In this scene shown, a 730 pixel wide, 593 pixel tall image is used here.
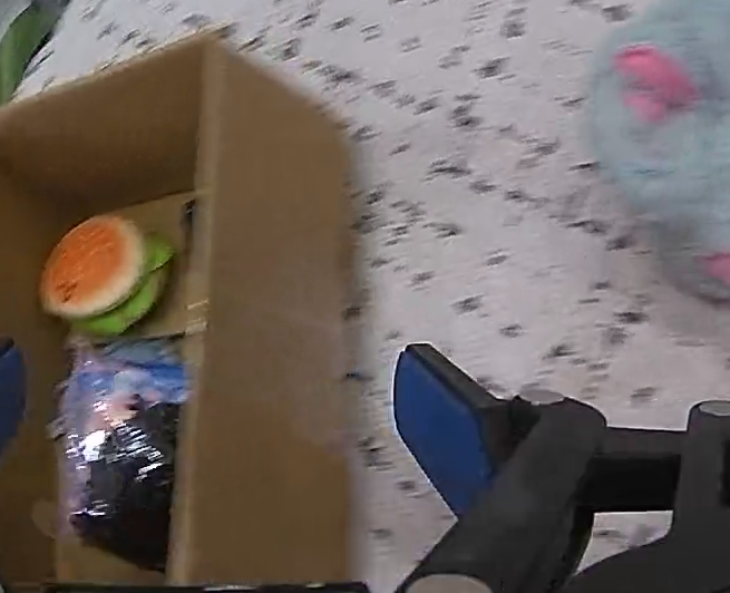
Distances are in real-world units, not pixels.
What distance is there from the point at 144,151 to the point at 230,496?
170mm

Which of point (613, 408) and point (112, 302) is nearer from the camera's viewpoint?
point (613, 408)

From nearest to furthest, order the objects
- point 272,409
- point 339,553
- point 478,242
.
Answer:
point 272,409, point 339,553, point 478,242

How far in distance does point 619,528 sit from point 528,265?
0.10 metres

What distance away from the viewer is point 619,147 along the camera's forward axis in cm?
22.7

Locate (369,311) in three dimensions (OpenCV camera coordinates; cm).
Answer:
(0.2, 0.6, 31.7)

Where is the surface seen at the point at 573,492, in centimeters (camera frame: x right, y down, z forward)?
(2.1, 2.0, 8.2)

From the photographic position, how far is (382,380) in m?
0.30

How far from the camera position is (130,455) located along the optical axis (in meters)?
0.29

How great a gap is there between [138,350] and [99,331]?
32 millimetres

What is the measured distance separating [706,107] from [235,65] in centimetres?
14.8

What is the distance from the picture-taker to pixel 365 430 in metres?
0.30

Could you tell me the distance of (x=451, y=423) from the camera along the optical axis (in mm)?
113

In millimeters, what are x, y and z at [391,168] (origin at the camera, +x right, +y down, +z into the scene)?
(11, -50, 329)

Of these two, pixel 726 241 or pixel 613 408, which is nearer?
pixel 726 241

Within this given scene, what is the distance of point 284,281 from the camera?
0.27 metres

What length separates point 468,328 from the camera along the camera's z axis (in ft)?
0.97

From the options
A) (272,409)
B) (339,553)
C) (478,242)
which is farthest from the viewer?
(478,242)

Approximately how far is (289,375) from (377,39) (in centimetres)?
16.2

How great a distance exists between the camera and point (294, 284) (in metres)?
0.27

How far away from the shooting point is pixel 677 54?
226 mm

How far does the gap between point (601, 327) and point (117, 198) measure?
22.8cm

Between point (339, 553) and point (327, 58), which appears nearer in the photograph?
point (339, 553)
